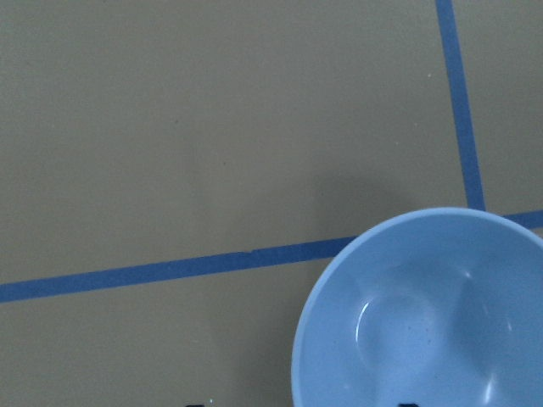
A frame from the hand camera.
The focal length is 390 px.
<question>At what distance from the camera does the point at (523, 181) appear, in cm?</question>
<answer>22.8</answer>
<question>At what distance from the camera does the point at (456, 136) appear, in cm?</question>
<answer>22.8</answer>
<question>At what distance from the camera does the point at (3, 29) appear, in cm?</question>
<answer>22.3</answer>
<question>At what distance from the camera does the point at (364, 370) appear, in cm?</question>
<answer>20.5</answer>
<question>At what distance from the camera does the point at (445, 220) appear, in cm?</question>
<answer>17.6</answer>
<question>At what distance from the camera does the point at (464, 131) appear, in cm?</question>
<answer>22.8</answer>
